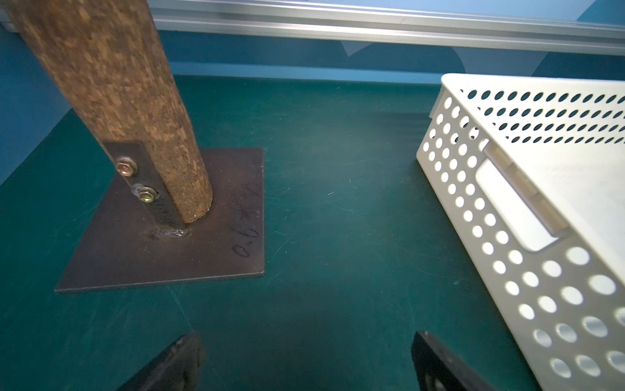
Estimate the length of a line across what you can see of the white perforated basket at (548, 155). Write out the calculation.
Physical size: about 21.8 cm
Edge pixels: (520, 77), (520, 348)
Size in pixels = 348 - 77 = 271 px
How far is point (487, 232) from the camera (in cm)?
15.9
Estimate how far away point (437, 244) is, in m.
0.191
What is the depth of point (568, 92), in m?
0.211
